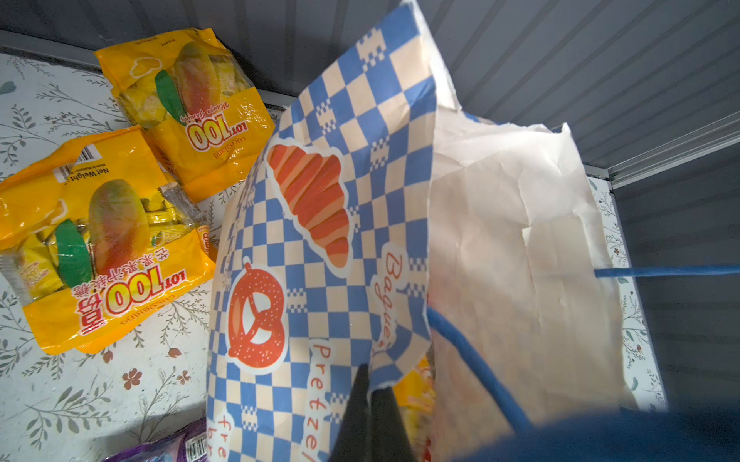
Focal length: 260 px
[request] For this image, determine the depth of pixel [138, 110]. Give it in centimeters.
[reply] 27.9 cm
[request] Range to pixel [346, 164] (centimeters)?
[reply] 12.6 cm
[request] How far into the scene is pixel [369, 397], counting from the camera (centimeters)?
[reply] 7.6 cm
